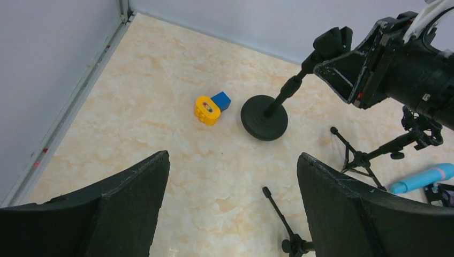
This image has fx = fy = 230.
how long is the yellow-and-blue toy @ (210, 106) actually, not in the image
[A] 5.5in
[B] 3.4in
[B] 3.4in
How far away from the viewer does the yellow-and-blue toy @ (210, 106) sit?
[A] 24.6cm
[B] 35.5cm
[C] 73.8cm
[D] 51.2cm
[D] 51.2cm
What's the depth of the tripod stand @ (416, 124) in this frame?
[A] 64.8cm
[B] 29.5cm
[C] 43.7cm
[C] 43.7cm
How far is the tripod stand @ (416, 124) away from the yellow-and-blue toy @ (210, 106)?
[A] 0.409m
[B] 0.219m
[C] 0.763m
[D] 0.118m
[A] 0.409m
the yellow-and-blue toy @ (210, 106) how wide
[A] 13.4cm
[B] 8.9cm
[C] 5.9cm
[C] 5.9cm
